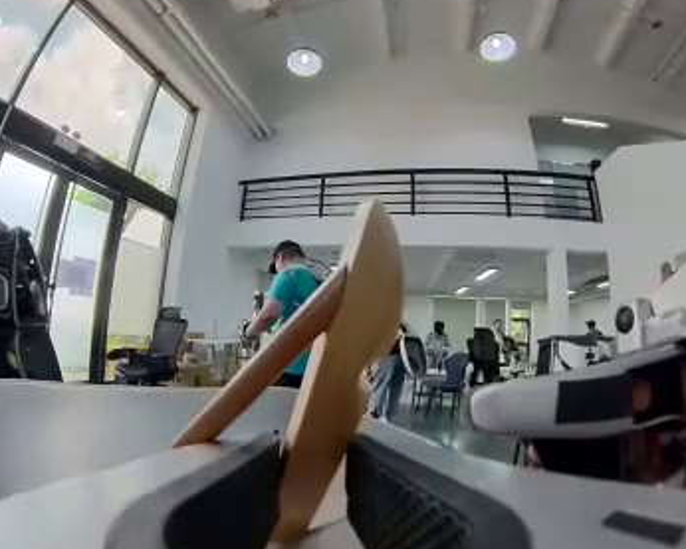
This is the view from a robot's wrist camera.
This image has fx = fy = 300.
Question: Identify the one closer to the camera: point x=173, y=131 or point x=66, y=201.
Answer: point x=66, y=201

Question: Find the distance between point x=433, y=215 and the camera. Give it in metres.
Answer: around 4.63 meters

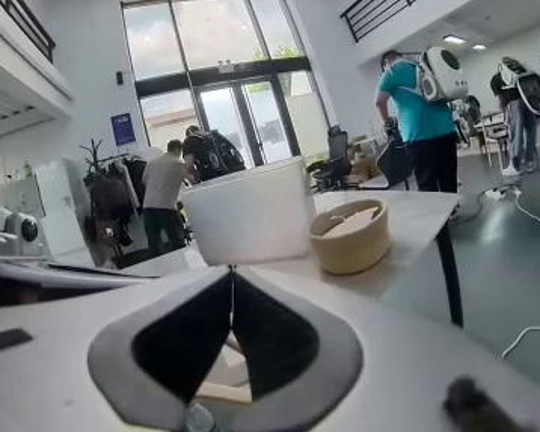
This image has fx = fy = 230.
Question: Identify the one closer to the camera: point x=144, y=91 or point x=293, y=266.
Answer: point x=293, y=266

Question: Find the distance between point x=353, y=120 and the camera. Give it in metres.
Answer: around 4.42 meters

